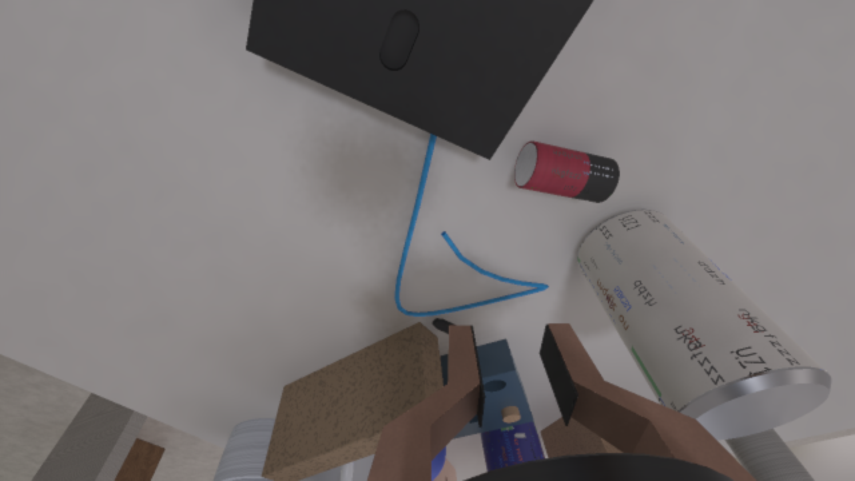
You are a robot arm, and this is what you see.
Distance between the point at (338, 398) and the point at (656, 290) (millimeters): 246
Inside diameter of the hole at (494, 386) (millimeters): 21
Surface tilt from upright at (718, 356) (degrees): 0
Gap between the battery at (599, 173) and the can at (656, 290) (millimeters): 33
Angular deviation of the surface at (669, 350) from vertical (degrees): 0
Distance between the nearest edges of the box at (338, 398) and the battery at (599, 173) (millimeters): 149
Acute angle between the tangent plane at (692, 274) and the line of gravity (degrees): 0
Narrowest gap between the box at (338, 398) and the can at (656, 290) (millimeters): 133
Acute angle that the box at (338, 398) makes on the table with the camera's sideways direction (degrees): 33
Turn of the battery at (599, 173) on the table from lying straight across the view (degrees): 14
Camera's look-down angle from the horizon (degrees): 50
